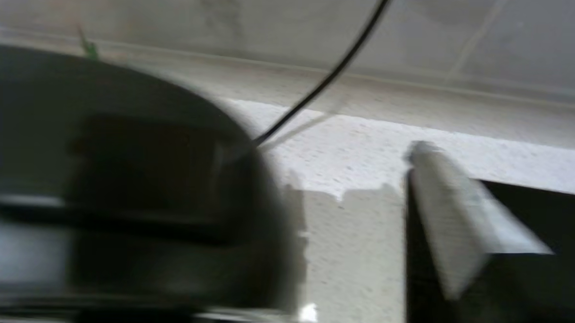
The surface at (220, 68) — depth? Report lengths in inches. ~13.6 in
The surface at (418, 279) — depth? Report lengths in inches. ~10.0 in
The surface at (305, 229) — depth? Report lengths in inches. ~11.0 in
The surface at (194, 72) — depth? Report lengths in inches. ~13.8 in
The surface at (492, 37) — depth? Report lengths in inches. ~10.2 in
